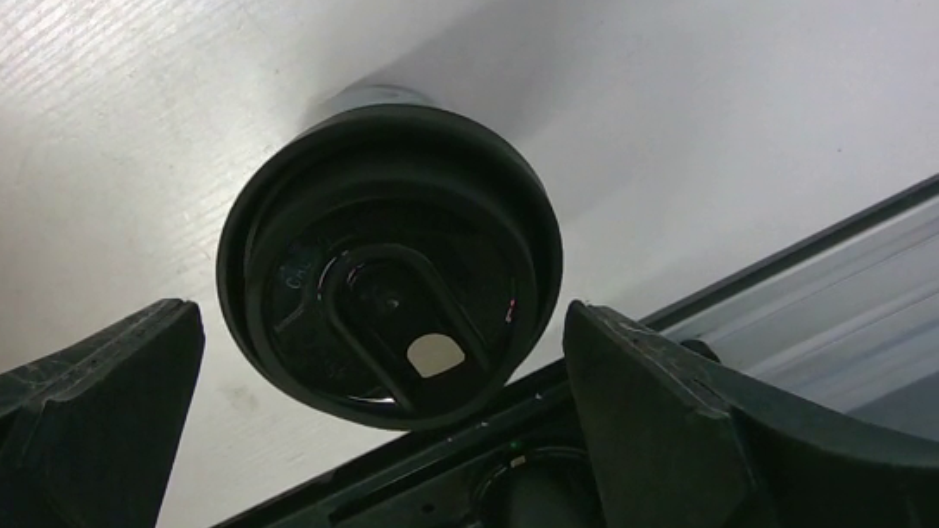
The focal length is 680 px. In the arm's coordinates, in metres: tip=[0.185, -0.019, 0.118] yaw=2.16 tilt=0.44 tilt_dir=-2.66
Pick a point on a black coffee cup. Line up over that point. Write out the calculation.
Black coffee cup: pixel (392, 249)
Going straight down, the gripper lands at: (368, 258)
Offset right in the picture ≈ 0.005 m
Offset up in the picture ≈ 0.004 m
Picture right, in the arm's axes = (cos(yaw), sin(yaw)) = (cos(2.16), sin(2.16)) = (-0.556, 0.831)
Picture up, in the arm's axes = (-sin(yaw), cos(yaw)) = (-0.831, -0.556)
Move = offset right · picture right + offset up · picture up = 0.005 · (-0.556, 0.831) + 0.004 · (-0.831, -0.556) = (-0.006, 0.002) m
Goal = tip + move = (0.185, -0.019) + (-0.006, 0.002) = (0.179, -0.017) m
Distance to move = √((-0.006)² + 0.002²) = 0.006 m
Lined up before the move (within 0.02 m)? 0.006 < 0.02, so yes
